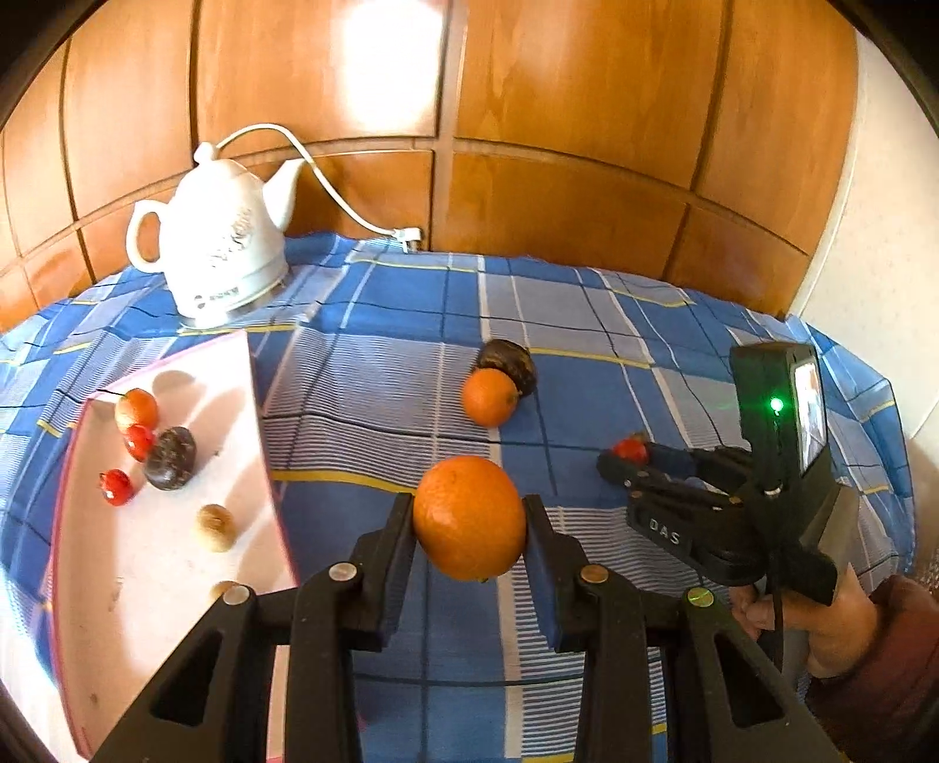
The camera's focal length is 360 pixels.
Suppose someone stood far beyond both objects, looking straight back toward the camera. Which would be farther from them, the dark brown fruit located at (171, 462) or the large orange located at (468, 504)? The large orange
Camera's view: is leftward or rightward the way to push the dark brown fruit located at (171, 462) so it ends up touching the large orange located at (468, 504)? Rightward
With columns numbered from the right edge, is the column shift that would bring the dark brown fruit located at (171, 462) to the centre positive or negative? Negative
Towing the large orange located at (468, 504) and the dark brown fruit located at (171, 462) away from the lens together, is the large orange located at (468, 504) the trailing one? Yes
